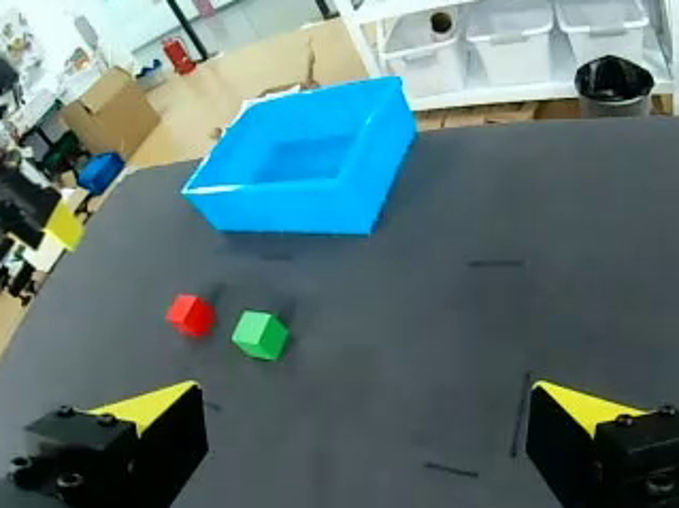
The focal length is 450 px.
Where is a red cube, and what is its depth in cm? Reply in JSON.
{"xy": [190, 315], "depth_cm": 40.1}
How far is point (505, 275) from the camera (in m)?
0.331
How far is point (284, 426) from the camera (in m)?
0.313
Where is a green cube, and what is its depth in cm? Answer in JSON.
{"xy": [262, 336], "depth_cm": 34.6}
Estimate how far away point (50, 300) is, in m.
0.594
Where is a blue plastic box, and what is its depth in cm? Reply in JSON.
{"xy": [309, 160], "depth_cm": 54.5}
